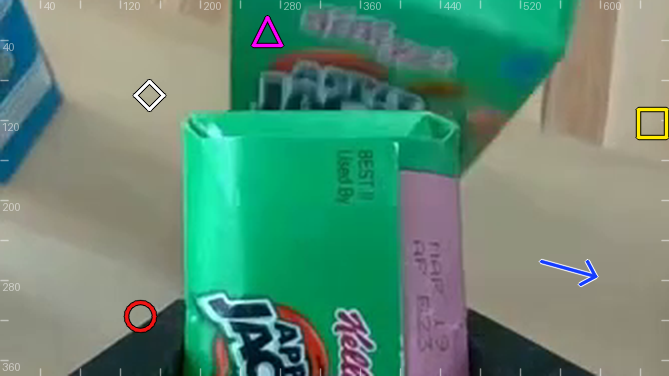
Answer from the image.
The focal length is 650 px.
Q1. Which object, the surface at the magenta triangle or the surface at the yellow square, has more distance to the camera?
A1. the surface at the yellow square

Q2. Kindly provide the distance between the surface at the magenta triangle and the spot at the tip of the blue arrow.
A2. 16.7 centimetres

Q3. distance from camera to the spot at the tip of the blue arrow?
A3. 25.4 centimetres

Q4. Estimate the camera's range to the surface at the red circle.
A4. 22.3 centimetres

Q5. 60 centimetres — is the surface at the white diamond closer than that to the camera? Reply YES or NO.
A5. YES

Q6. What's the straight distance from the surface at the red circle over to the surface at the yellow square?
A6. 38.3 centimetres

